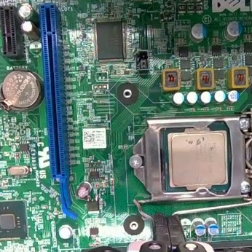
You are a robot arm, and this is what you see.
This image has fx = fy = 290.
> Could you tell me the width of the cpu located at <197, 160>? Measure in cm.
3
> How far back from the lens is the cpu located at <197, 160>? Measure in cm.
16
